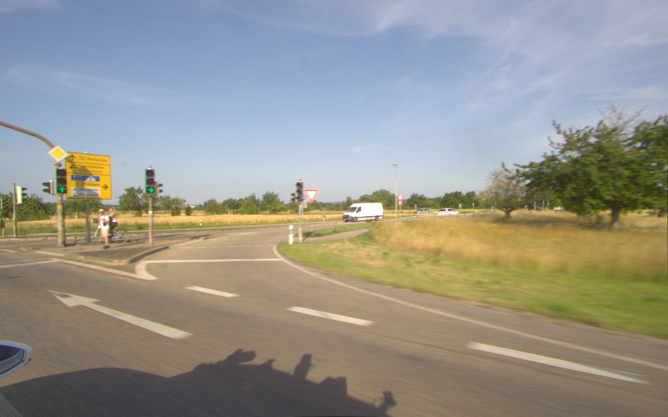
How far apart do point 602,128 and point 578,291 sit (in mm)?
19315

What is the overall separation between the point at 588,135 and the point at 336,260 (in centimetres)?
2167

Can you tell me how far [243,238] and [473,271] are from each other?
16.1 metres

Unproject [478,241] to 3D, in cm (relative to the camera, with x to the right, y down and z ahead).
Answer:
(676, 119, 1601)

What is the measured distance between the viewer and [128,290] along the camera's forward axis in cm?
726

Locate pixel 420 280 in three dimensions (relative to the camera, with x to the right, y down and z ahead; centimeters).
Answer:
(212, 156, 844)

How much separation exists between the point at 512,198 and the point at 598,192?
1099cm

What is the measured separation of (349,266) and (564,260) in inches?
253

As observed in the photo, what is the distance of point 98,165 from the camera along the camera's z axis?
58.2 feet

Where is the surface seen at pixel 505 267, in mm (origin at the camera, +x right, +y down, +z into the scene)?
(5640, 1661, 11238)

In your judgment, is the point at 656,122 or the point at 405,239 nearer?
the point at 405,239

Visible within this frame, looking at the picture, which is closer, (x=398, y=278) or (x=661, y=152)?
(x=398, y=278)

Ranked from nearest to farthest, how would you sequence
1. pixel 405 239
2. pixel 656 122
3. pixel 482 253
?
1. pixel 482 253
2. pixel 405 239
3. pixel 656 122

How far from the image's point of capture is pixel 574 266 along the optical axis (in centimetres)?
989

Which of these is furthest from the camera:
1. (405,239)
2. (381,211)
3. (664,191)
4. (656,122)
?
(381,211)

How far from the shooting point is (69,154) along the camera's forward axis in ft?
49.9

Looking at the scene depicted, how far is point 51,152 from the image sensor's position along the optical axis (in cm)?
1551

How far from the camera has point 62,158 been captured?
15796 millimetres

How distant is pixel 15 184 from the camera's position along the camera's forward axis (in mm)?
23705

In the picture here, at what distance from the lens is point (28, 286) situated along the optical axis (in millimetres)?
7660

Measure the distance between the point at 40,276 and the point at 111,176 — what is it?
10.7 metres

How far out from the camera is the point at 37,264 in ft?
36.5

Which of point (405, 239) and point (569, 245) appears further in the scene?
point (405, 239)
